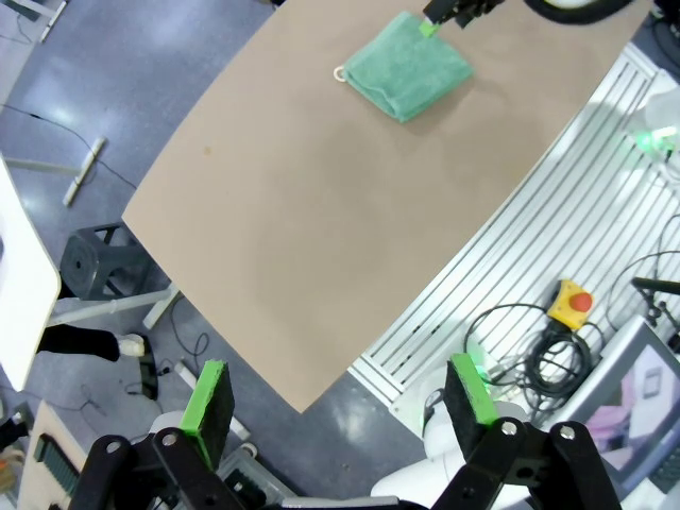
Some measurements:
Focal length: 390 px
Query: the depth at the surface at <102, 228> (cm)?
Result: 161.1 cm
Query: How far is it from the surface at <506, 395> over to the surface at <290, 137> (cm)?
Result: 66.2 cm
Query: Which lies at a shorter distance from the camera: the surface at <406, 290> or the surface at <341, 389>?
Result: The surface at <406, 290>
